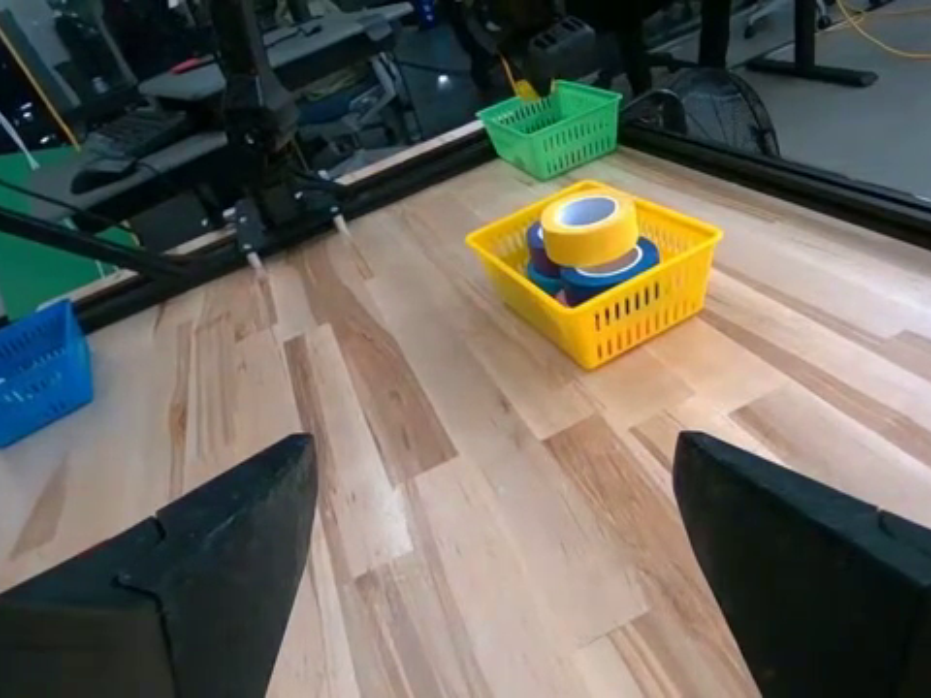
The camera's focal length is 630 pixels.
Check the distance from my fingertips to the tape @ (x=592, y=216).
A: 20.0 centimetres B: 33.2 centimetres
B
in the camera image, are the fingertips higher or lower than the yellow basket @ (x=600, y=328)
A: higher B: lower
B
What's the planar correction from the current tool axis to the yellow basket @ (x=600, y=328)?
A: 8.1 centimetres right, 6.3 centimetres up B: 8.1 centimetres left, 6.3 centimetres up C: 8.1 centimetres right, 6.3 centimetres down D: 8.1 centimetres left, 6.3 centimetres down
C
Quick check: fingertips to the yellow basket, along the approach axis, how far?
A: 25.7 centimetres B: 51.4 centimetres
A
